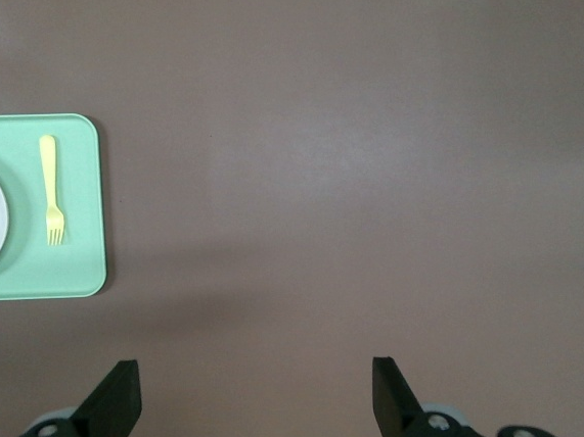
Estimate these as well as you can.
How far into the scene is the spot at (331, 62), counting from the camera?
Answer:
57.7cm.
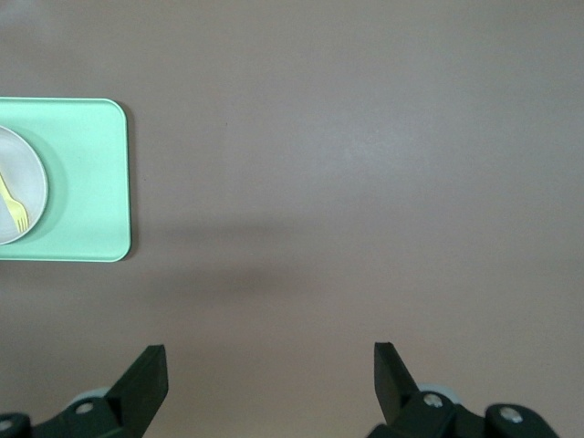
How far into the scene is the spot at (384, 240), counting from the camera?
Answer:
58.1cm.
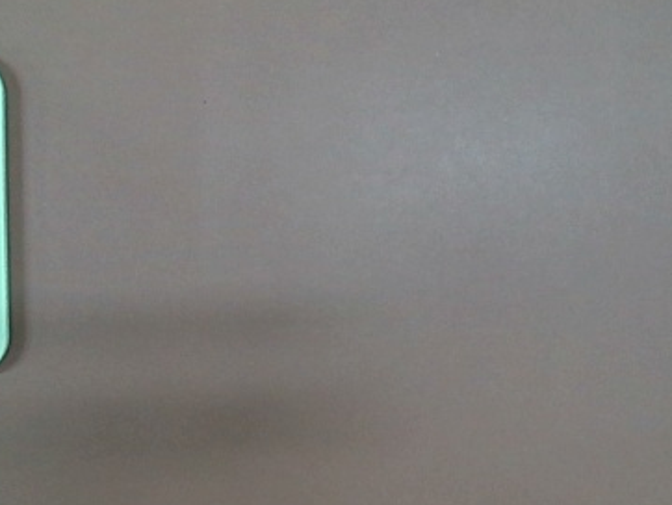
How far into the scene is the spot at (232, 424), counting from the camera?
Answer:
59.7cm.
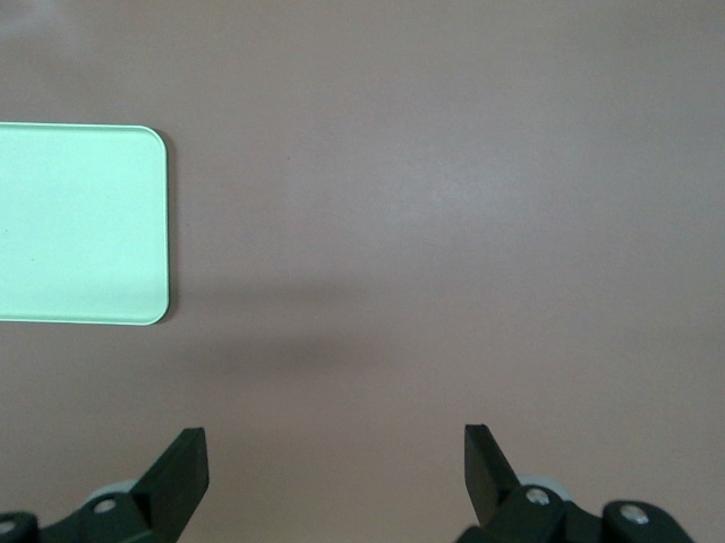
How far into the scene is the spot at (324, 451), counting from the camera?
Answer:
62.0cm.
